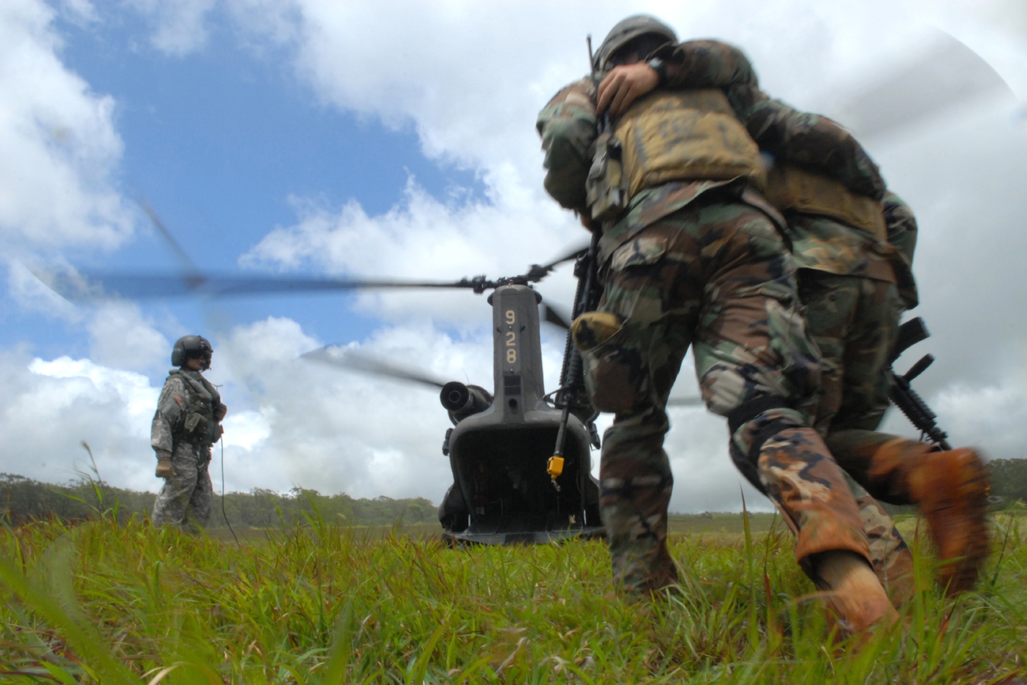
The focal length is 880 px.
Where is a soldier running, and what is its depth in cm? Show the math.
Position in the image: (706, 304)
Edges: (620, 25), (850, 629)
Span in the image = √((850 - 620)² + (629 - 25)²) = 646 px
True span ≈ 148.6 cm
Distance from the camera = focal length × true span / span in the image = 880 × 148.6 / 646 = 202.4 cm
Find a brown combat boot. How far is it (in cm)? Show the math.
Position in the image: (954, 513)
Edges: (945, 451), (965, 590)
Span in the image = √((965 - 945)² + (590 - 451)²) = 140 px
True span ≈ 26.0 cm
Distance from the camera = focal length × true span / span in the image = 880 × 26.0 / 140 = 163.4 cm
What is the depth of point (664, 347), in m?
2.105
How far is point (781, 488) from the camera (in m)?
1.622
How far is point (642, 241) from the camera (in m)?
2.005
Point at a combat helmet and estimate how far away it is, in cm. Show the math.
Position in the image: (629, 35)
Edges: (595, 53), (662, 23)
Span in the image = √((662 - 595)² + (53 - 23)²) = 73 px
True span ≈ 19.4 cm
Distance from the camera = focal length × true span / span in the image = 880 × 19.4 / 73 = 233.9 cm
